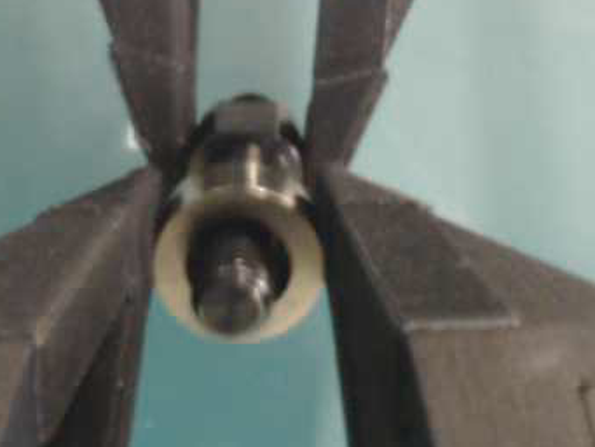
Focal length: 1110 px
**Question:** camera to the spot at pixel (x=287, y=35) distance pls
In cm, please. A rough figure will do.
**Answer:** About 26 cm from the camera.

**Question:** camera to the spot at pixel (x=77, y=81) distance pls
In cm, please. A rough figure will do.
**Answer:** About 24 cm from the camera.

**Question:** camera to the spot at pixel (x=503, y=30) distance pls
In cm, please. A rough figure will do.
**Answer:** About 27 cm from the camera.

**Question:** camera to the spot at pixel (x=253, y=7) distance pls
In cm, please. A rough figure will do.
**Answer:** About 26 cm from the camera.

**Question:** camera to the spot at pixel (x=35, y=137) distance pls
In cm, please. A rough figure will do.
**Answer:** About 24 cm from the camera.

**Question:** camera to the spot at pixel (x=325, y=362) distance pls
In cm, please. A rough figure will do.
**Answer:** About 23 cm from the camera.

